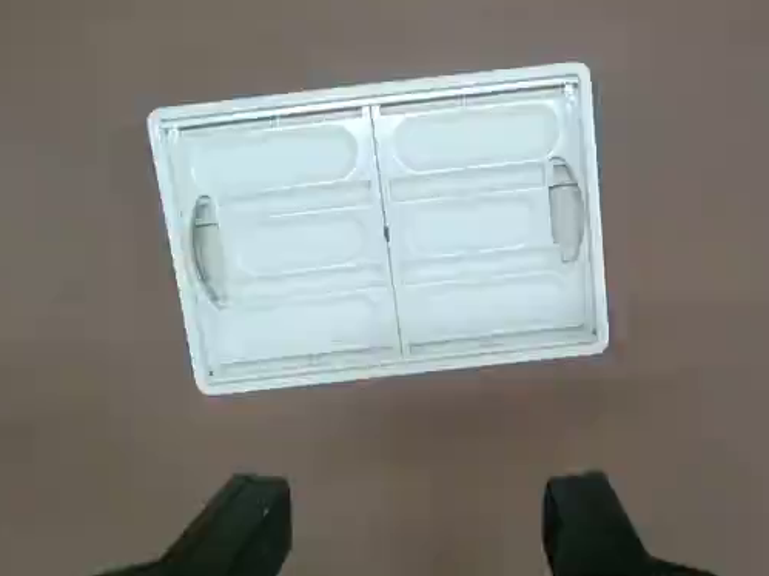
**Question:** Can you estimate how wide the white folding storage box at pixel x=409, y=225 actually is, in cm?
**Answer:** 28.4 centimeters

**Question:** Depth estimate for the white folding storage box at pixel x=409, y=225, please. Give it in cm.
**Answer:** 59.4 centimeters

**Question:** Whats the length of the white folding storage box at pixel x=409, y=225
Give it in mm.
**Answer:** 420 millimeters

